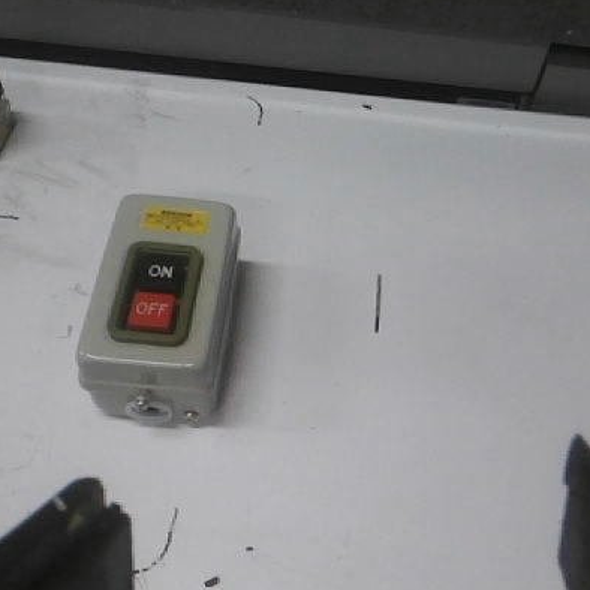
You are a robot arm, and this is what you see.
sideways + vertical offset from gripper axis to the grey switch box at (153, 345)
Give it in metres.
It's 0.077 metres left and 0.046 metres down.
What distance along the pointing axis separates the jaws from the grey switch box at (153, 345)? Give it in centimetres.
About 18.7 centimetres.
